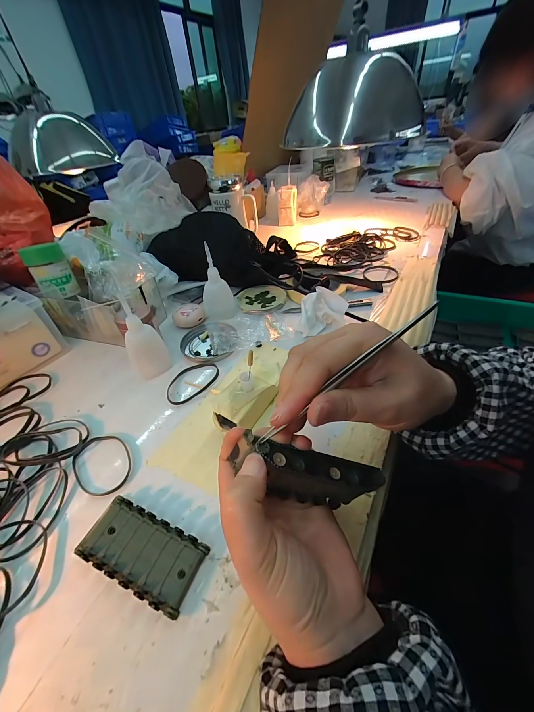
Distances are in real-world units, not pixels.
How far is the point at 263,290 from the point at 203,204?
0.303 meters

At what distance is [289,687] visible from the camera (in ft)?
0.400

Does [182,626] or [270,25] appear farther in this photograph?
[270,25]

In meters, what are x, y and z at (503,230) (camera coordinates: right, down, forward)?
(0.680, -0.360, 0.787)

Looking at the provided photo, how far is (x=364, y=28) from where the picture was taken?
18.64 inches

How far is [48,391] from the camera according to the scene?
0.341m

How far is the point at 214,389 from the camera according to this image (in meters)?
0.320

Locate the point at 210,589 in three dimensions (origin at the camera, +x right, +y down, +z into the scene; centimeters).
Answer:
(-3.9, 16.1, 18.8)

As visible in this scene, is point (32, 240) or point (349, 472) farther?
point (32, 240)

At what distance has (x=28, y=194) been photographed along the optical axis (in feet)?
1.408

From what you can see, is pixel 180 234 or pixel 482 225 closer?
pixel 180 234

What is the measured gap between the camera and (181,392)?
324 millimetres

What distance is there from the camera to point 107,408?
314 mm

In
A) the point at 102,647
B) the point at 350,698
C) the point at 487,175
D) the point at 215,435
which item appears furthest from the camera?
the point at 487,175

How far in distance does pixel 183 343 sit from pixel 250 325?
3.87 inches

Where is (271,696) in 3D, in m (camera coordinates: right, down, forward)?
(0.002, 0.155, 0.124)

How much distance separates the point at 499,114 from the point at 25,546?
6.533ft

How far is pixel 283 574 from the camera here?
13.1 centimetres

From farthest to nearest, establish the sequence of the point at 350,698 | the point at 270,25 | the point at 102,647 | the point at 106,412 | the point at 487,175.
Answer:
1. the point at 487,175
2. the point at 270,25
3. the point at 106,412
4. the point at 102,647
5. the point at 350,698

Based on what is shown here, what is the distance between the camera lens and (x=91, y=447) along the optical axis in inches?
10.83

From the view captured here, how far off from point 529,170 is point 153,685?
1.044 meters

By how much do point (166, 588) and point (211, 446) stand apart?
0.109m
